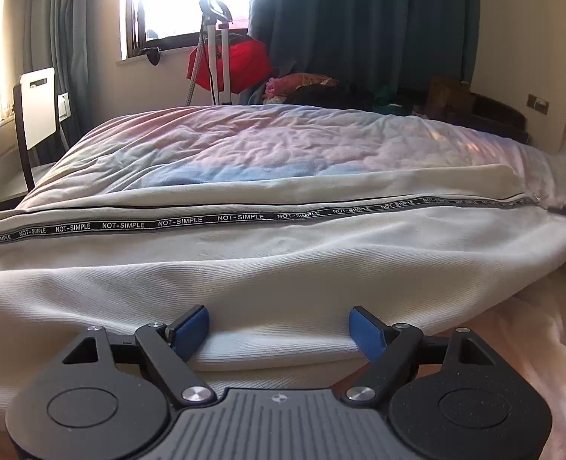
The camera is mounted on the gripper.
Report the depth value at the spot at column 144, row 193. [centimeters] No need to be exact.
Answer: Roughly 24cm.
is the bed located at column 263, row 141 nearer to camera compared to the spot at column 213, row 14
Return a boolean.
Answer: True
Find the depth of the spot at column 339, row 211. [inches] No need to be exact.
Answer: I'd say 10in.
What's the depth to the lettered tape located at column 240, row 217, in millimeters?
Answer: 244mm, roughly.
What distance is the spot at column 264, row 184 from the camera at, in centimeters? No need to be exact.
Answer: Somewhere near 27cm.
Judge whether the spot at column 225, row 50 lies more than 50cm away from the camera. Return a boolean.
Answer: True
